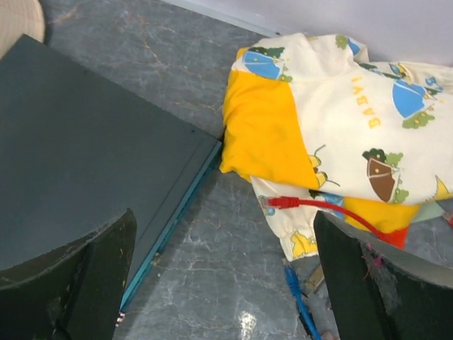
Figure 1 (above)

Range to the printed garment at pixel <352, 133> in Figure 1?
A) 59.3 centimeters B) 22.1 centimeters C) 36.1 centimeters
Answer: C) 36.1 centimeters
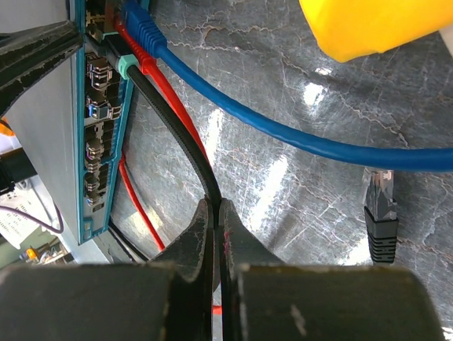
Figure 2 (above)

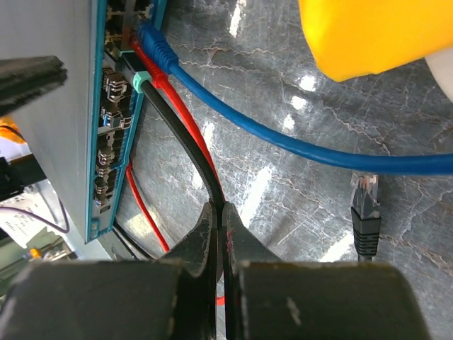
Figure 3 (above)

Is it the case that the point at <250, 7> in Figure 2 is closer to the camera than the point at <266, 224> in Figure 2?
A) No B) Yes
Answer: B) Yes
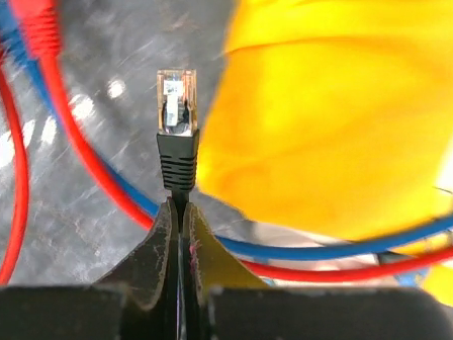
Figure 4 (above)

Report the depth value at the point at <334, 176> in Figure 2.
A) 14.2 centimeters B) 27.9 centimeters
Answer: A) 14.2 centimeters
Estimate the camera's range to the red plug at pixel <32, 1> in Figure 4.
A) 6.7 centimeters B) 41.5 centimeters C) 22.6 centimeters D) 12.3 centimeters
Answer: D) 12.3 centimeters
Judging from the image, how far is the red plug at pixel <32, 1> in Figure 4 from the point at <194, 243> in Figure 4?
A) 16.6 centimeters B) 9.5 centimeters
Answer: B) 9.5 centimeters
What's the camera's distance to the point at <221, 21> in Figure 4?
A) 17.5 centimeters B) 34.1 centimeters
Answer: A) 17.5 centimeters
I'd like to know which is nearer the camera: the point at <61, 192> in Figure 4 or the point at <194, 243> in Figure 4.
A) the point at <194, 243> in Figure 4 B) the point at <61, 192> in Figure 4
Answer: A) the point at <194, 243> in Figure 4
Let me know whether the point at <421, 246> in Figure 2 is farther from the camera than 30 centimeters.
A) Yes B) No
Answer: B) No
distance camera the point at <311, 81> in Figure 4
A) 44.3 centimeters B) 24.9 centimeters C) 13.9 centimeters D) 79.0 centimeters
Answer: C) 13.9 centimeters
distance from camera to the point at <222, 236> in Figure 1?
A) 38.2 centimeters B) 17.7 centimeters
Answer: A) 38.2 centimeters
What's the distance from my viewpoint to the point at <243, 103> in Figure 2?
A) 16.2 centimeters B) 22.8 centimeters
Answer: A) 16.2 centimeters
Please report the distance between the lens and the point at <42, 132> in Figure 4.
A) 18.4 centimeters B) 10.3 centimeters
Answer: A) 18.4 centimeters
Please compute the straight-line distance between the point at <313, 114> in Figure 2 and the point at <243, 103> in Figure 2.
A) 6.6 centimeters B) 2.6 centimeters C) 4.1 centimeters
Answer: C) 4.1 centimeters
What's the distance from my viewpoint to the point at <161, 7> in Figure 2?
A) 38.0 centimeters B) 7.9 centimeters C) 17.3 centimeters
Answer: C) 17.3 centimeters
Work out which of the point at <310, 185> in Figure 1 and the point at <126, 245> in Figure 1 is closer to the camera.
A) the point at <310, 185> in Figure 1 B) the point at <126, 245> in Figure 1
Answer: B) the point at <126, 245> in Figure 1
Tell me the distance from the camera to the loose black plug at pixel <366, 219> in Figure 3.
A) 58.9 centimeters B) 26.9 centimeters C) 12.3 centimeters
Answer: C) 12.3 centimeters
